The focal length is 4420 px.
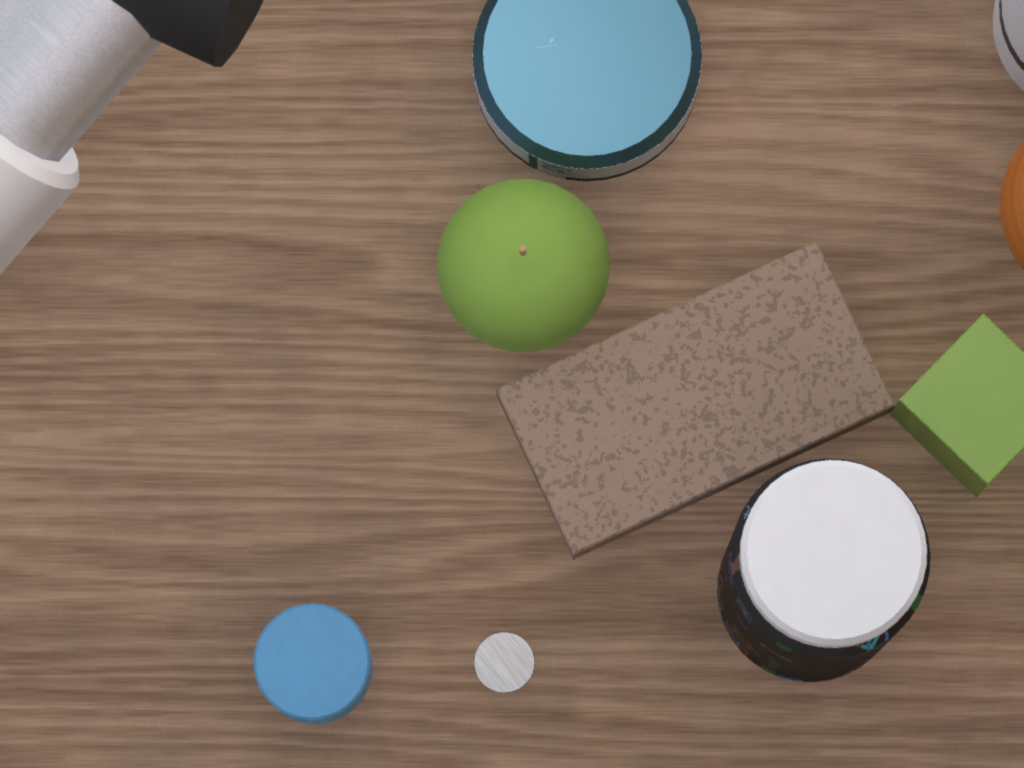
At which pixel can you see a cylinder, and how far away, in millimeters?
(313, 663), 1611 millimeters

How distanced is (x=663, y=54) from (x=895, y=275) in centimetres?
12.2

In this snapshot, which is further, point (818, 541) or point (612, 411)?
point (612, 411)

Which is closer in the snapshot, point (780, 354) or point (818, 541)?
point (818, 541)

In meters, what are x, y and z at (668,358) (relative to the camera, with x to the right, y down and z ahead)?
(0.058, -0.009, 1.632)

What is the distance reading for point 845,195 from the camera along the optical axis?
1.661m

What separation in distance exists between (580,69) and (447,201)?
75 millimetres

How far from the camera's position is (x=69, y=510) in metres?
1.648

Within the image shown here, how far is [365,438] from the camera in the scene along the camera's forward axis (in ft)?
5.415

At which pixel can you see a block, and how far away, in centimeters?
(970, 406), 160.5 centimeters

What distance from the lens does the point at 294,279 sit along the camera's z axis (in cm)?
165.9

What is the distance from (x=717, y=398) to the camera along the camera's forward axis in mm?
1630

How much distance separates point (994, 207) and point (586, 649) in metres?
0.226

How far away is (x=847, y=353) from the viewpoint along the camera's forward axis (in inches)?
64.24

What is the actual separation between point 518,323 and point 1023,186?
0.623 feet

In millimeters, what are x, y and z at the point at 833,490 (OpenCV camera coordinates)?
(108, 36, 1492)

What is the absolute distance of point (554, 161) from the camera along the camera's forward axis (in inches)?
64.23

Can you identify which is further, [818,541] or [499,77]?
[499,77]

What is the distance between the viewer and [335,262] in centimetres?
165.9
